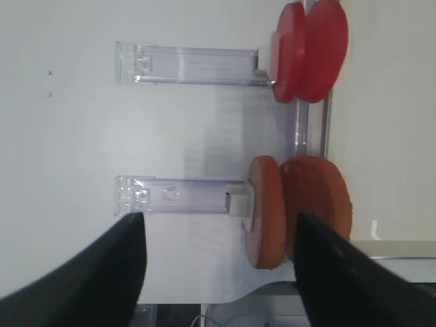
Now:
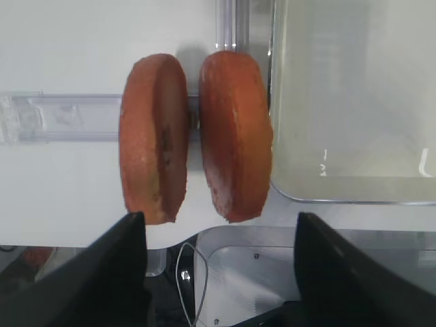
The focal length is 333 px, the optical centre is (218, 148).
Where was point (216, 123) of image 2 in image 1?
[305, 200]
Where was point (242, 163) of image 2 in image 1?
[337, 225]
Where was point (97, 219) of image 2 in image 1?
[181, 278]
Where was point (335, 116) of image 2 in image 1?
[360, 196]
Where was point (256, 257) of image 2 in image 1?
[266, 326]
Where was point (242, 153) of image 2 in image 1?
[337, 219]
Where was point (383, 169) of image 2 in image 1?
[393, 235]
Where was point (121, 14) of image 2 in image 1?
[220, 126]
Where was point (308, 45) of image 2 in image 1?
[342, 149]
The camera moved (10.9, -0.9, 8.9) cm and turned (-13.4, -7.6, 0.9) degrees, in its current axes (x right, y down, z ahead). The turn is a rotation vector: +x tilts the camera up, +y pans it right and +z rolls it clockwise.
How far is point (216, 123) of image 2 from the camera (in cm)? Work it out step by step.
Same point in image 1: (305, 200)
Lens distortion: small
With the camera's turn undone = (305, 200) rotated by (13.4, 7.6, -0.9) degrees = (354, 120)
Shift in x = 354 - 216 = 138 px
Pixels from centre = 354 - 218 = 136 px
Depth = (focal length * move right - pixels from centre * move ahead) / shift = (333 * 10.9 - 136 * 8.9) / 138 = (3629.7 - 1210.4) / 138 = 2419.3 / 138 = 17.5 cm
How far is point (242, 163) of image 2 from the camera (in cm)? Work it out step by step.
Same point in image 1: (337, 225)
Lens distortion: small
With the camera's turn undone = (337, 225) rotated by (13.4, 7.6, -0.9) degrees = (386, 146)
Shift in x = 386 - 242 = 144 px
Pixels from centre = 386 - 218 = 168 px
Depth = (focal length * move right - pixels from centre * move ahead) / shift = (333 * 10.9 - 168 * 8.9) / 144 = (3629.7 - 1495.2) / 144 = 2134.5 / 144 = 14.8 cm
